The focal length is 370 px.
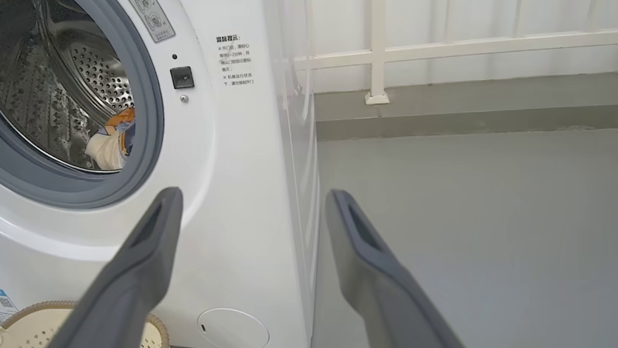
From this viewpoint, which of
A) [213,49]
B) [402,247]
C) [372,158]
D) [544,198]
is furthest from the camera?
[372,158]

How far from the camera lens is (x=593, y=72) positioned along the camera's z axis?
1.265 m

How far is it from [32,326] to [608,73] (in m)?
1.641

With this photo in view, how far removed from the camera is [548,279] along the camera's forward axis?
691mm

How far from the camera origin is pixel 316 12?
3.561 feet

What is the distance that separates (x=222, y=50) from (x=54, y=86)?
56.9 centimetres

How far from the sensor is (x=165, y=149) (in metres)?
0.393

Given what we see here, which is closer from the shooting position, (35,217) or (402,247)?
(35,217)

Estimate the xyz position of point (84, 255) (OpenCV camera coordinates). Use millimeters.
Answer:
(-318, 120, 478)

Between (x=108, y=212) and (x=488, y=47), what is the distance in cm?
112.8

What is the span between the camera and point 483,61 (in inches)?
49.48

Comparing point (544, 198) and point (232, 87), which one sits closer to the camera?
point (232, 87)

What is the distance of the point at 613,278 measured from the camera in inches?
26.97

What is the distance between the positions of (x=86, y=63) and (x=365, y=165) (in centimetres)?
74.5

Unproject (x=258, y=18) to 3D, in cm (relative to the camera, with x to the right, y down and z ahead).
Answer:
(-4.1, -13.2, 29.5)

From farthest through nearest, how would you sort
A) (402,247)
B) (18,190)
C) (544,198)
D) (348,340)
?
(544,198) → (402,247) → (348,340) → (18,190)

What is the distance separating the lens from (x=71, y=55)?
2.212ft

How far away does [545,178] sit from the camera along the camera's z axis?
36.60 inches

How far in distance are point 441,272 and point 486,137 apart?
0.554 m

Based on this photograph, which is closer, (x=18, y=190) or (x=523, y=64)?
(x=18, y=190)

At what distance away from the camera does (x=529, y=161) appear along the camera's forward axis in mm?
996

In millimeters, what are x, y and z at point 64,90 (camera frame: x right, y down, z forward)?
(-514, -173, 675)

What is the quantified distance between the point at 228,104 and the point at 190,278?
259 mm
